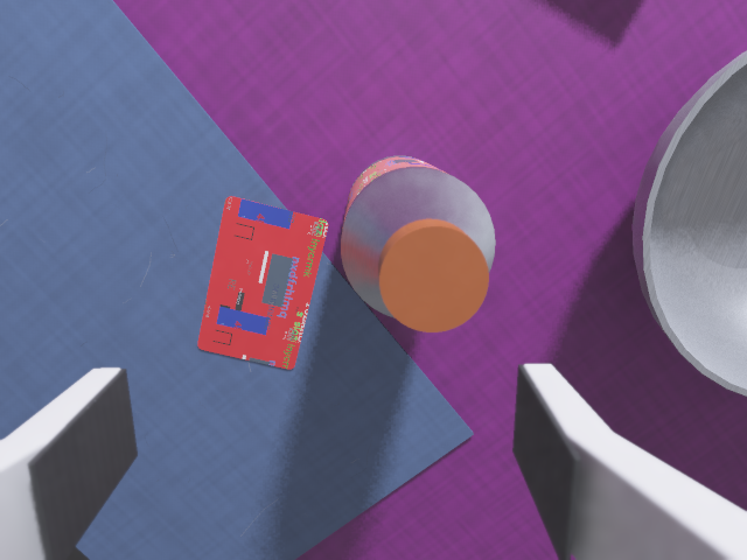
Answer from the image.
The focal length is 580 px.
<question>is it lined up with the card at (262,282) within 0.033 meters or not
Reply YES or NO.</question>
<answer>NO</answer>
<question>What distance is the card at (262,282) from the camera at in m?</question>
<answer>0.305 meters</answer>
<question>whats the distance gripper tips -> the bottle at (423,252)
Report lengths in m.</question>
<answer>0.055 meters</answer>
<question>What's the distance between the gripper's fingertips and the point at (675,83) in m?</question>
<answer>0.265 meters</answer>
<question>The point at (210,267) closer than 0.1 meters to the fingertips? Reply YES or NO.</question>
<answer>NO</answer>
